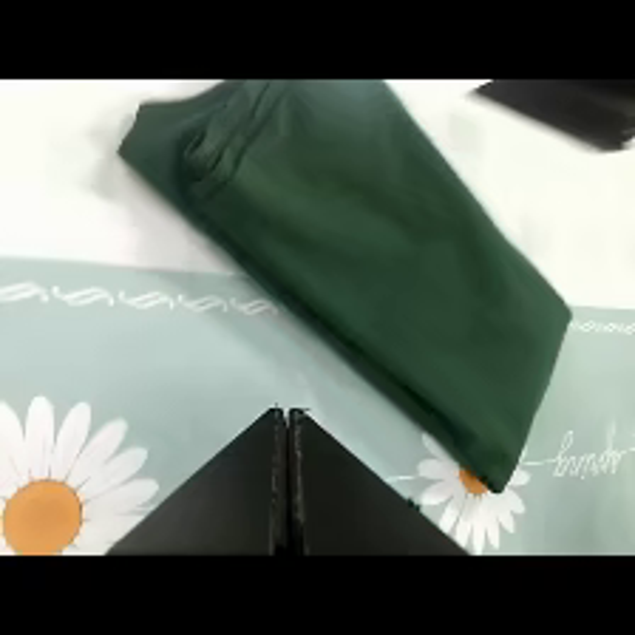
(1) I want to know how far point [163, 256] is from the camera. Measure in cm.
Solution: 38.6
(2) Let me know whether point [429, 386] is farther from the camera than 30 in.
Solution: Nope
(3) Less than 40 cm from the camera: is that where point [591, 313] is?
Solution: Nope
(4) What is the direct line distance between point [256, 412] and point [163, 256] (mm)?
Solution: 107
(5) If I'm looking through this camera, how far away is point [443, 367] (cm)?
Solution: 47.1
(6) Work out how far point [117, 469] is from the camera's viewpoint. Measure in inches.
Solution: 13.9
